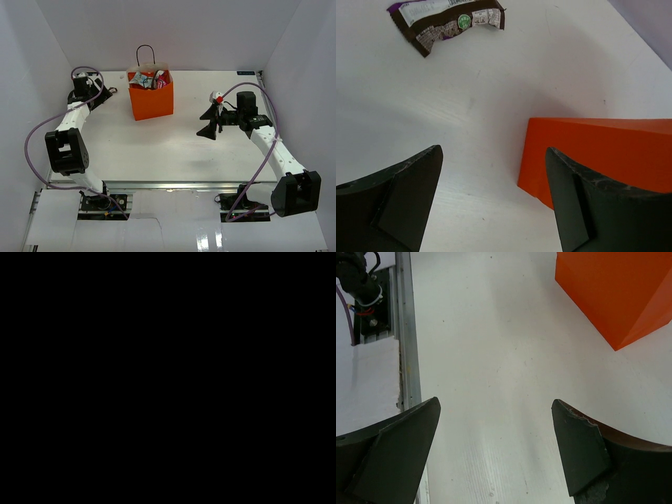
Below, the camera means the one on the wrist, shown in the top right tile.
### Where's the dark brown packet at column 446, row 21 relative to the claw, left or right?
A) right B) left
B)

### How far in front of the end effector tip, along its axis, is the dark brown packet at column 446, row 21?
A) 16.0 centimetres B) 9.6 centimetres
A)

